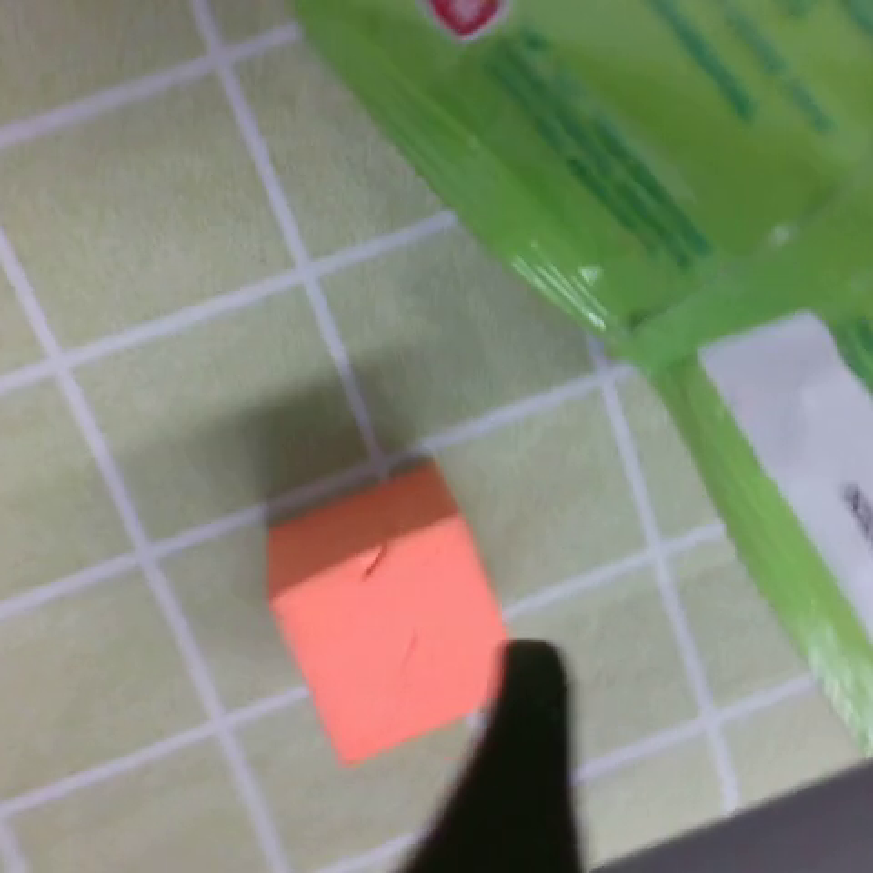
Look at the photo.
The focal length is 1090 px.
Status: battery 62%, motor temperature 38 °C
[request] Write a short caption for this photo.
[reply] A small block sits on a checked surface beside a shiny packet.
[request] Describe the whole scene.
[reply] A coral-orange cube with a couple of thin marks rests on a pale greenish-beige surface with a grid of light lines. A glossy green packet with a white label lies to the right, and a blurry dark gripper tip reaches in from the bottom edge. The cube casts a soft shadow towards the upper left.
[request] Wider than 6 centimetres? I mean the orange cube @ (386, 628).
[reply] Nope
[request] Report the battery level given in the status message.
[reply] 62%
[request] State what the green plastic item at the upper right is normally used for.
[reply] Packaging a product
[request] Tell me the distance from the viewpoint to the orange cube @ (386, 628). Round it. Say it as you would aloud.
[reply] Nineteen centimetres
